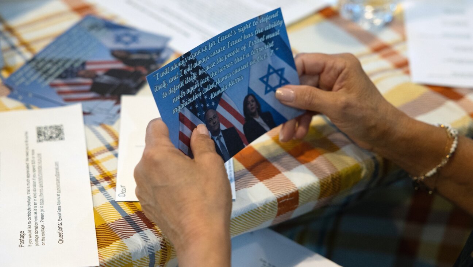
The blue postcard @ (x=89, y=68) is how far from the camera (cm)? About 65.7 cm from the camera.
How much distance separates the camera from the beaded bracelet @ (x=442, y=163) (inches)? Roughly 23.9 in.
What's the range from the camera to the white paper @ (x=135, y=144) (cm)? Depth: 58.4 cm.
